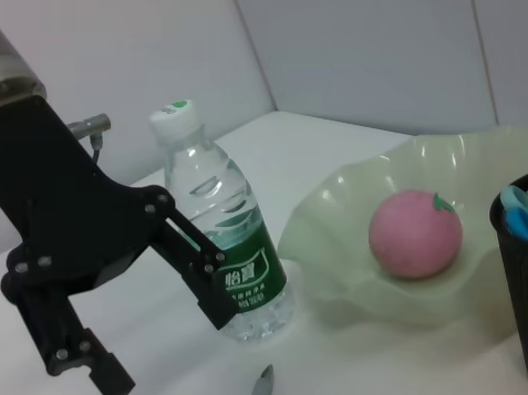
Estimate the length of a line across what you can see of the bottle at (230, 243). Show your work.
Physical size ≈ 17.6 cm
Opposite edges: (176, 103), (266, 335)
Size in pixels = √((266 − 176)² + (335 − 103)²) = 249 px
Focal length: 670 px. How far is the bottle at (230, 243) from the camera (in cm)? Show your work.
Depth = focal length × physical size ÷ size in pixels = 670 × 17.6 ÷ 249 = 47.4 cm
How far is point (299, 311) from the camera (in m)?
0.501
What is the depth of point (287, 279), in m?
0.544
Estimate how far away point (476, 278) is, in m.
0.385
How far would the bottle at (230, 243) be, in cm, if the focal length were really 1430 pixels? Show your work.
Depth = focal length × physical size ÷ size in pixels = 1430 × 17.6 ÷ 249 = 101.1 cm
